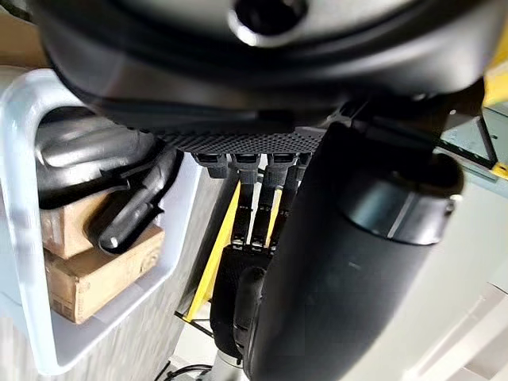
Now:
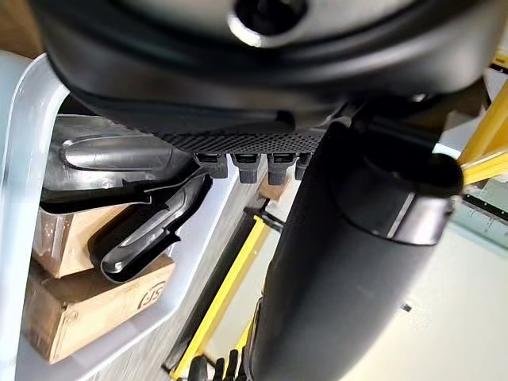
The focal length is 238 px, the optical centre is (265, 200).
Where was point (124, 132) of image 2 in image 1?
[90, 128]
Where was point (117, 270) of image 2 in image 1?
[113, 244]
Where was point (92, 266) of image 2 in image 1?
[91, 245]
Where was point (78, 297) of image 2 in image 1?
[87, 270]
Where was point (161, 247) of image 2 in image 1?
[148, 220]
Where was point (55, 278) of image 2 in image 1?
[62, 259]
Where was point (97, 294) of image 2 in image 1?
[101, 266]
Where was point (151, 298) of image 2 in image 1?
[149, 262]
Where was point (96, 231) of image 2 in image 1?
[88, 216]
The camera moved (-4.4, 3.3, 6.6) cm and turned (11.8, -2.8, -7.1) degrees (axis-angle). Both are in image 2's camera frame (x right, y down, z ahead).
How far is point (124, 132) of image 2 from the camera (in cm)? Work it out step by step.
In image 1: (90, 128)
Lens distortion: small
Corrected for the turn = (90, 128) rotated by (-11.8, 2.8, 7.1) degrees = (121, 162)
Parallax in y = 162 - 132 = 30 px
Pixels from centre = 162 - 200 = -38 px
Depth = (focal length * move down - pixels from centre * move ahead) / parallax = (238 * 3.3 - (-38) * 6.6) / 30 = (785.4 - (-250.8)) / 30 = 1036.2 / 30 = 34.5 cm
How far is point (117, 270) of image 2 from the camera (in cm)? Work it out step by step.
In image 1: (113, 244)
Lens distortion: small
Corrected for the turn = (113, 244) rotated by (-11.8, 2.8, 7.1) degrees = (114, 276)
Parallax in y = 276 - 270 = 6 px, too small to triangulate
Depth ~ 45.7 cm
